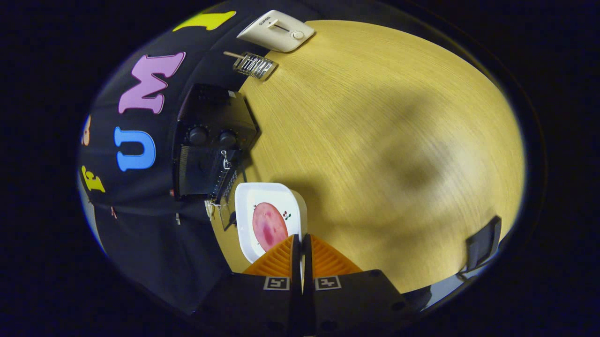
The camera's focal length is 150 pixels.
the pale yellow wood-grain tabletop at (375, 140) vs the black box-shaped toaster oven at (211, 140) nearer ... the pale yellow wood-grain tabletop
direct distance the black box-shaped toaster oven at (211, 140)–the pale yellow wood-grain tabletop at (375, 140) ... 29.1 cm
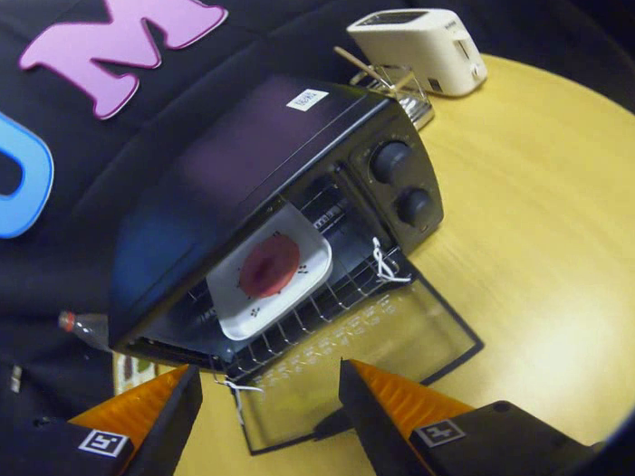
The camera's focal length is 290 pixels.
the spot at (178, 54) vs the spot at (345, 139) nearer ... the spot at (345, 139)
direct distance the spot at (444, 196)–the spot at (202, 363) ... 38.9 cm
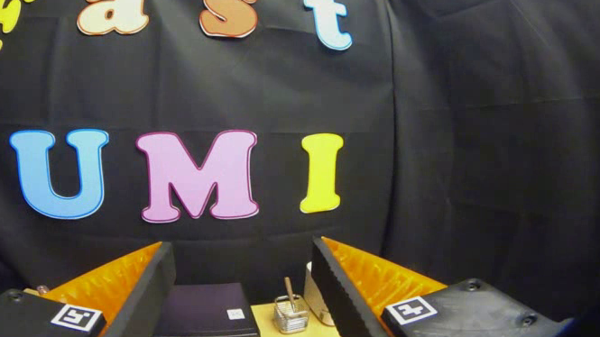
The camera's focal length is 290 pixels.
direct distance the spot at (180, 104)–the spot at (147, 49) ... 21.0 cm
